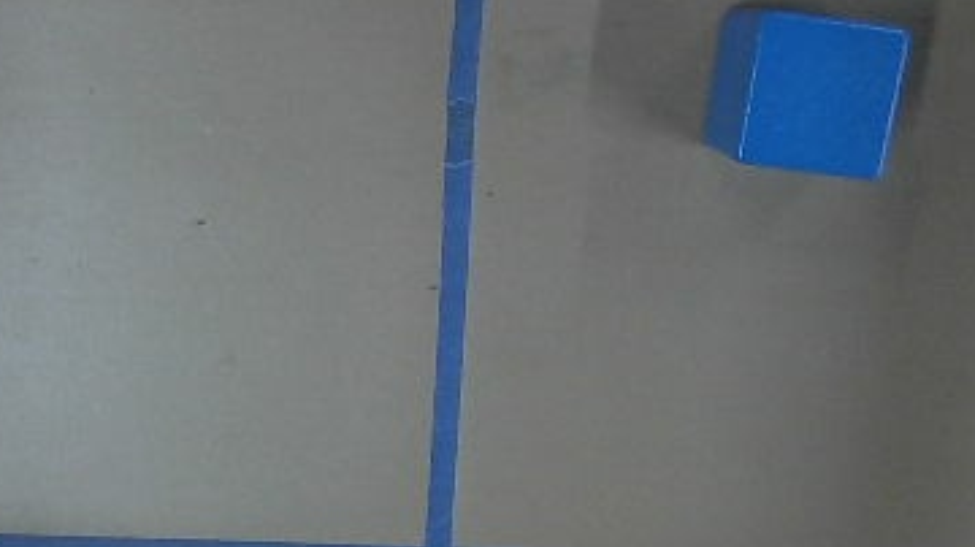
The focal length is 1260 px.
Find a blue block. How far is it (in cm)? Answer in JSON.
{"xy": [805, 85], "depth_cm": 40.6}
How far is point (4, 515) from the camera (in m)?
0.485
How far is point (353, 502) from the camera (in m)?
0.488
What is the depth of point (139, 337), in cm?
47.0
